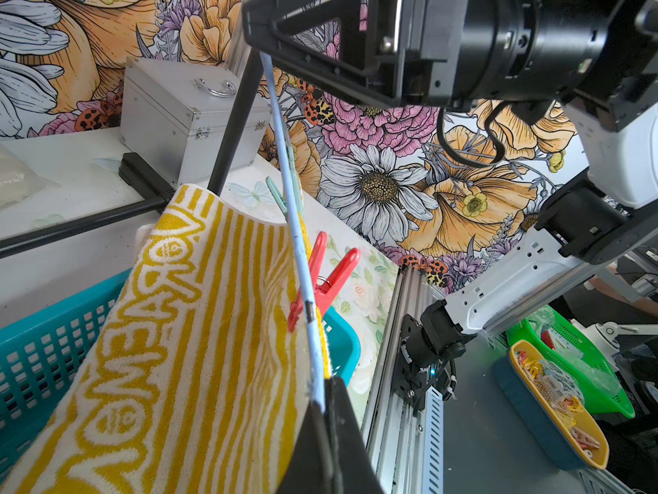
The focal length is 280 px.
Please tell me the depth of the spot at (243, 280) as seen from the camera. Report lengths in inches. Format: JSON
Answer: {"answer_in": 12.5}
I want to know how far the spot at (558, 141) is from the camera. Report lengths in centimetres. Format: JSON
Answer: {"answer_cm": 59.7}
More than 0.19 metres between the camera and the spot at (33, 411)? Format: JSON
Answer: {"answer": true}
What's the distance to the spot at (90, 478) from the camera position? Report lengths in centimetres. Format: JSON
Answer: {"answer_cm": 18.8}
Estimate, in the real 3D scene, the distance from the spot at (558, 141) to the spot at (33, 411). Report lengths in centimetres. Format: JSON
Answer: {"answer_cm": 92.2}
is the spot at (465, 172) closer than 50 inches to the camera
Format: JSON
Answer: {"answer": true}
